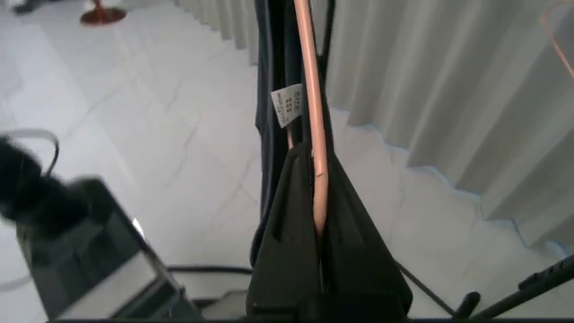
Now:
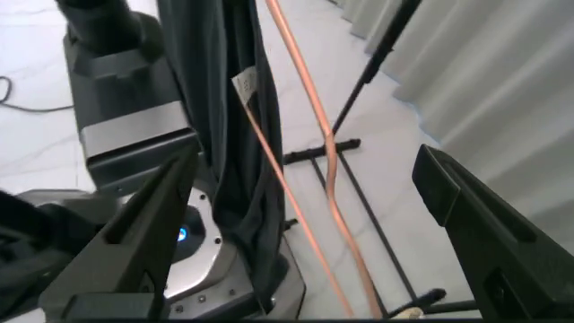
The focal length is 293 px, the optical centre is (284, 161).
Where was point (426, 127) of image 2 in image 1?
[389, 140]
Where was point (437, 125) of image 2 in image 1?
[397, 134]
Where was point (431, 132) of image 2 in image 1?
[396, 142]
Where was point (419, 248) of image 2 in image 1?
[434, 260]
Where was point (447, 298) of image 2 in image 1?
[484, 298]
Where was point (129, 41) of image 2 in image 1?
[78, 215]
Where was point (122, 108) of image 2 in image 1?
[89, 283]
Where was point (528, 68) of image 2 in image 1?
[447, 64]
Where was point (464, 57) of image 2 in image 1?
[392, 73]
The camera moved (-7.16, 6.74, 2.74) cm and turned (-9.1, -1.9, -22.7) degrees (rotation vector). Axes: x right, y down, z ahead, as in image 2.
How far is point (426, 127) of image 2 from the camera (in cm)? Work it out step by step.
Match in image 1: (389, 140)
Lens distortion: small
With the camera's turn undone = (389, 140) rotated by (9.1, 1.9, 22.7) degrees = (410, 139)
Disparity in x = 410 - 426 = -16 px
Pixels from centre = 410 - 284 = 126 px
Depth = (focal length * move right - pixels from centre * move ahead) / disparity = (293 * (-7.16) - 126 * 2.74) / (-16) = (-2097.88 - 345.24) / (-16) = -2443.12 / (-16) = 152.7 cm
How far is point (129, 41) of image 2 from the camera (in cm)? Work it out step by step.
Match in image 1: (78, 215)
Lens distortion: small
With the camera's turn undone = (78, 215) rotated by (9.1, 1.9, 22.7) degrees = (95, 89)
Disparity in y = 89 - 41 = 48 px
Pixels from centre = 89 - 161 = -72 px
Depth = (focal length * move down - pixels from centre * move ahead) / disparity = (293 * 6.74 - (-72) * 2.74) / 48 = (1974.82 - (-197.28)) / 48 = 2172.1 / 48 = 45.3 cm
